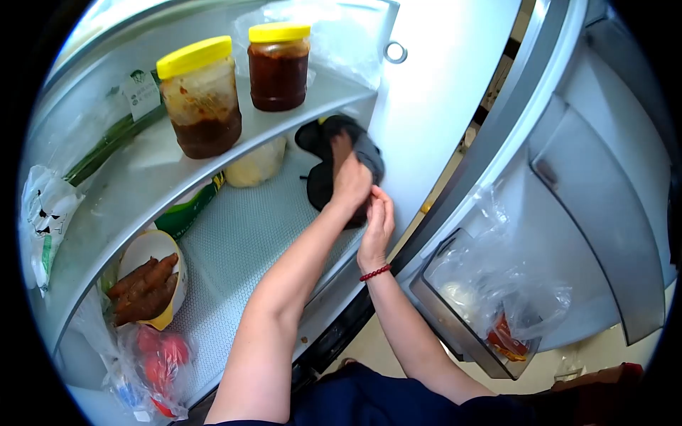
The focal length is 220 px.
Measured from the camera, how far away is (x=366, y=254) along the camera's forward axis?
0.356 m

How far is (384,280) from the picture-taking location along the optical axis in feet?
1.153

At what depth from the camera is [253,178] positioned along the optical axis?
1.483ft

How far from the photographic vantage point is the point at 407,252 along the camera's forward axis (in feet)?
1.709

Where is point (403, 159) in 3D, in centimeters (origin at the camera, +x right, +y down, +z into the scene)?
(9.4, -9.7, 37.5)

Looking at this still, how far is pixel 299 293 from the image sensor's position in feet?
0.908

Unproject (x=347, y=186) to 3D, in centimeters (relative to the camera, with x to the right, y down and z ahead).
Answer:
(-0.6, -4.5, 37.0)

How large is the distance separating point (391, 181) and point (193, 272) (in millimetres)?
439

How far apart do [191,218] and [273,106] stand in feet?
0.984

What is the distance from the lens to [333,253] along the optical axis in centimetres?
42.2

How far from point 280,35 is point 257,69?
4.8cm

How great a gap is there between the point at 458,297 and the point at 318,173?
37.0 centimetres

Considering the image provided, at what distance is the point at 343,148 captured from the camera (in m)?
0.396

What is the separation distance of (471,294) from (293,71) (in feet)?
1.264

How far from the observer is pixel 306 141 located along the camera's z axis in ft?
1.511

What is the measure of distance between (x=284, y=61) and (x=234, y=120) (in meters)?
0.084

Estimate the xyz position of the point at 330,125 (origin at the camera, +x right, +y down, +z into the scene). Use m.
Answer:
(-0.038, -0.166, 0.386)

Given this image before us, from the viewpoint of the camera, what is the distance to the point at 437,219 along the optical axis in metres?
0.394
